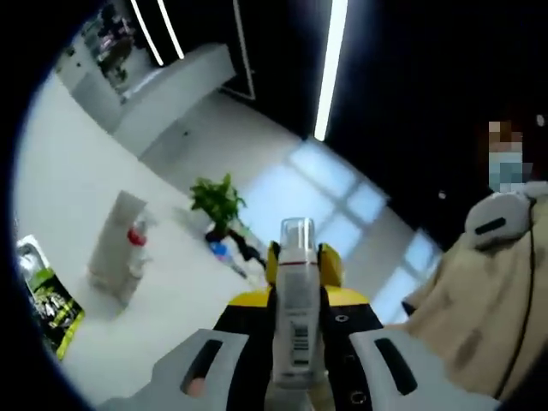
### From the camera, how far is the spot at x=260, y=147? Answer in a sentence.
In this image, the depth of the spot at x=260, y=147 is roughly 2.66 m.

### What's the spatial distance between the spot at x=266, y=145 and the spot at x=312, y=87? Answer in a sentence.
A string stretched from the spot at x=266, y=145 to the spot at x=312, y=87 would measure 1.15 m.

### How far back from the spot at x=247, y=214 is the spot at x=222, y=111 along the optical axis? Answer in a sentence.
The spot at x=222, y=111 is more remote from the camera than the spot at x=247, y=214 by 0.46 m.

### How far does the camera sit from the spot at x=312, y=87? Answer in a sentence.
The scene depth at the spot at x=312, y=87 is 2.23 m.

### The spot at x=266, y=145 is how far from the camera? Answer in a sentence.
From the viewpoint of this photo, the spot at x=266, y=145 is 2.67 m away.

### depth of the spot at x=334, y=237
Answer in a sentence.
The camera sees the spot at x=334, y=237 at a depth of 2.37 m.

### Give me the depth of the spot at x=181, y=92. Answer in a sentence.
The photo places the spot at x=181, y=92 at a depth of 1.88 m.

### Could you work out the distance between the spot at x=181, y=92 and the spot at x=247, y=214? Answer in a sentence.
A string stretched from the spot at x=181, y=92 to the spot at x=247, y=214 would measure 2.14 m.

